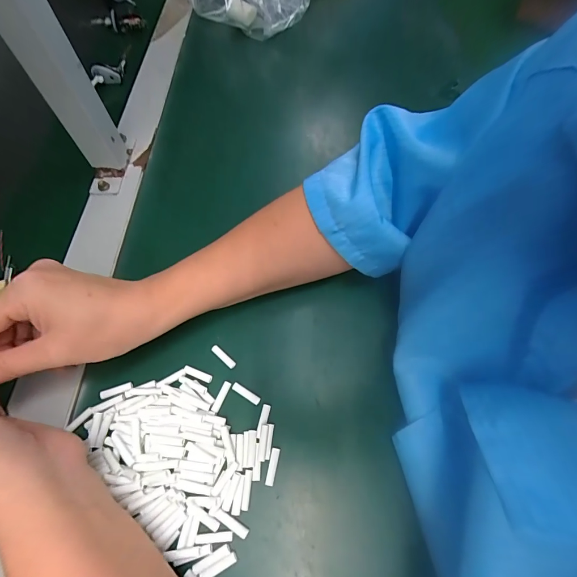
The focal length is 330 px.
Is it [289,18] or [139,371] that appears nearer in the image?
[139,371]

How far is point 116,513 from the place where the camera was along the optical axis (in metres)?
0.18

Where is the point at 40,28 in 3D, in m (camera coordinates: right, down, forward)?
(-0.182, -0.191, 0.243)

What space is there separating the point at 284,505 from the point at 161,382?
12.1 centimetres

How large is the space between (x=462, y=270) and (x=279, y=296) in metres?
0.14

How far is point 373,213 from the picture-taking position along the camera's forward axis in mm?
222

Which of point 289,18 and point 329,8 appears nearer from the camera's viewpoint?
point 289,18

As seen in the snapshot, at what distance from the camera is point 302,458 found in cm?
22.6

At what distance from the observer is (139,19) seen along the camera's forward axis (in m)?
0.51

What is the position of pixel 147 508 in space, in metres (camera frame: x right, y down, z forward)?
(-0.088, 0.137, 0.206)

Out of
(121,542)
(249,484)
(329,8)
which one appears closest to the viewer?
(121,542)

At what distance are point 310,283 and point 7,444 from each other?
214 mm

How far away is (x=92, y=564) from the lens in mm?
156

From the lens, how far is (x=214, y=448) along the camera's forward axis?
22.0 centimetres

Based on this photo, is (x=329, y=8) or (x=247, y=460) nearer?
(x=247, y=460)

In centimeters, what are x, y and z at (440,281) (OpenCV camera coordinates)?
(9.4, -0.4, 20.5)

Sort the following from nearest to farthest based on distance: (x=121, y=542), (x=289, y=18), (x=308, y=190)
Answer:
(x=121, y=542) → (x=308, y=190) → (x=289, y=18)

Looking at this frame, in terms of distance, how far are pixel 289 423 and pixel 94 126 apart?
0.32 metres

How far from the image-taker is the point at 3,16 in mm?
228

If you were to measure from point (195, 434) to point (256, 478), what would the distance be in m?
0.05

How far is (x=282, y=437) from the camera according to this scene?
0.23 meters

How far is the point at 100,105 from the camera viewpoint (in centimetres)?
31.3

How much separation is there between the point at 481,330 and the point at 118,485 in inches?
9.53
